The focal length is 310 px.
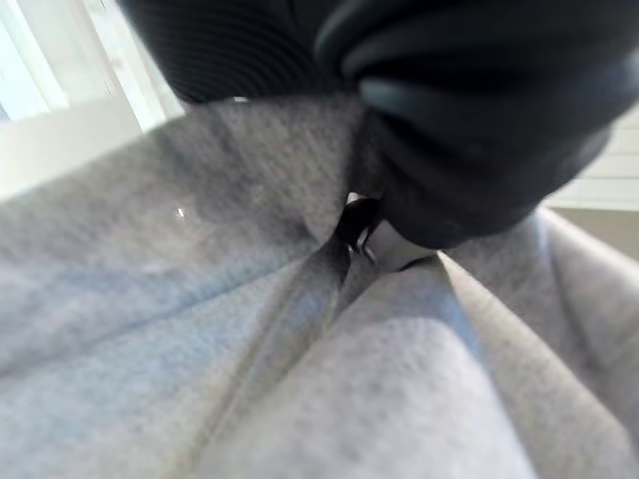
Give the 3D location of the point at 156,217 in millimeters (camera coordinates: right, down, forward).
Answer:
(-33, -8, 60)

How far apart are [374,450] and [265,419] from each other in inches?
0.66

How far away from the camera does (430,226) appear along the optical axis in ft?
0.203

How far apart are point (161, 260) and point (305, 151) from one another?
35 mm

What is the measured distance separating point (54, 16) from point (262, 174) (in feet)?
3.605

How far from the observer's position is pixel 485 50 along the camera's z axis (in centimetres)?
3.8

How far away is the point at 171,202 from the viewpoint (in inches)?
2.40

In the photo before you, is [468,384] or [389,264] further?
[389,264]

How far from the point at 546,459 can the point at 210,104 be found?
0.291 ft

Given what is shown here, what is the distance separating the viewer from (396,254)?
7.6 cm

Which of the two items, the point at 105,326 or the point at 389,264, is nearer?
the point at 105,326

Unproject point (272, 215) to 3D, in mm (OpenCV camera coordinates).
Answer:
(-12, -9, 67)

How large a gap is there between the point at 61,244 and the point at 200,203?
25 millimetres

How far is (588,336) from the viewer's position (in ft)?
0.220

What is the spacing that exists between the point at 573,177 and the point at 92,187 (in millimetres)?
94

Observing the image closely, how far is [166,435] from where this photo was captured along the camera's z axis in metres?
0.053

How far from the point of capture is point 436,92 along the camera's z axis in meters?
0.043

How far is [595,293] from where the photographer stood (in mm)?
67

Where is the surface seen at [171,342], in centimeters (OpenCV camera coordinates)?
(-3.0, 1.7, 6.1)

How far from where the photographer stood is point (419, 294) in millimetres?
62
